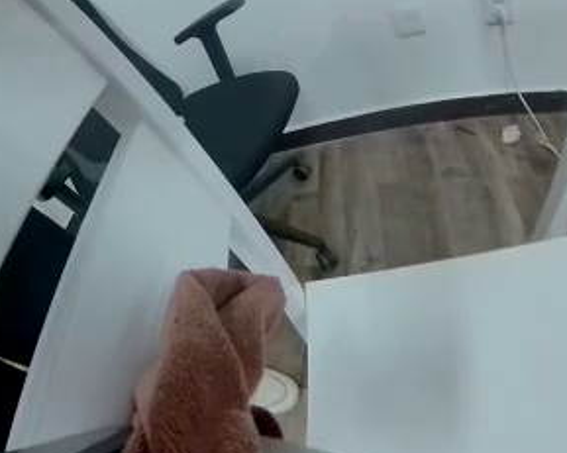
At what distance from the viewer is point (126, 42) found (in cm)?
86.1

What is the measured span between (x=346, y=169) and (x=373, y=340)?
0.844 metres

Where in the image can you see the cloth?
(203, 363)

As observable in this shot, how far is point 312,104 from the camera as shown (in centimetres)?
109.5

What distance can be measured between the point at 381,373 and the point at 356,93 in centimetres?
97.2

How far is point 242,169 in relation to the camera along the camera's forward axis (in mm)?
596

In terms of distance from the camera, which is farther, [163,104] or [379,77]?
[379,77]

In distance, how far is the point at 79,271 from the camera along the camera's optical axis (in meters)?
0.095

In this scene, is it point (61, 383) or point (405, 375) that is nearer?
point (61, 383)

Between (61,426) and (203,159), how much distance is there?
179mm

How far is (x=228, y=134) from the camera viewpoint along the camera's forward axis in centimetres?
65.9

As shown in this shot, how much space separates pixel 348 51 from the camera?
3.091 ft

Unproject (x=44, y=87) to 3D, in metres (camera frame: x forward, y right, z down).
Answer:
(0.093, -0.093, -0.064)

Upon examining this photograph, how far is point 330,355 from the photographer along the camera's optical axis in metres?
0.333

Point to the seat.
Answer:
[467,363]

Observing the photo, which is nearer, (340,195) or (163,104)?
(163,104)

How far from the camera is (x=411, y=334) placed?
0.321m

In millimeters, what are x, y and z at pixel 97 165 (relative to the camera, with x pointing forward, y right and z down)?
(792, -555, -209)

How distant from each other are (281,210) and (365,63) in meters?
0.560
